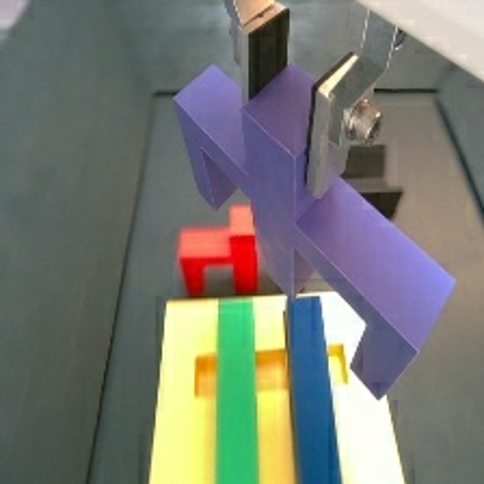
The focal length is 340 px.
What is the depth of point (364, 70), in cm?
11.4
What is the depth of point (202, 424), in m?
0.32
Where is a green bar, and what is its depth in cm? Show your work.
Pixel: (236, 409)
Opposite edges: (217, 393), (253, 393)
Apparent span = 253 − 217 = 36 px
Physical span ≈ 3.4 cm
Distance from the camera = focal length × physical span ÷ apparent span = 340 × 3.4 ÷ 36 = 32.1 cm
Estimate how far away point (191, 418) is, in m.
0.33
